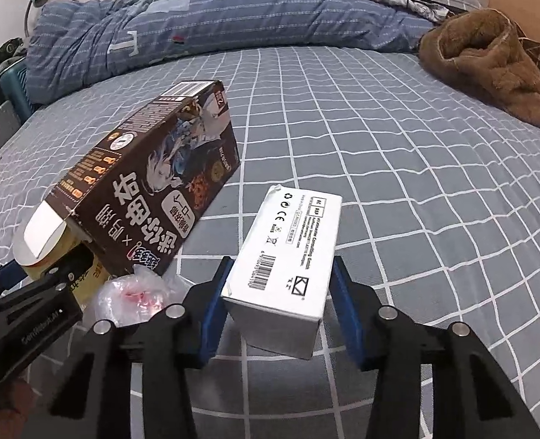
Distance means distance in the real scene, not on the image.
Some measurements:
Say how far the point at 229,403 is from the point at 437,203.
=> 0.23 metres
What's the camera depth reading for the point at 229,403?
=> 0.12 metres
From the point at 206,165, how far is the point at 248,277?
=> 0.13 metres
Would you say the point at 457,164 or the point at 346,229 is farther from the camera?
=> The point at 457,164
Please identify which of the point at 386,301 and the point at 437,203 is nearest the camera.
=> The point at 386,301
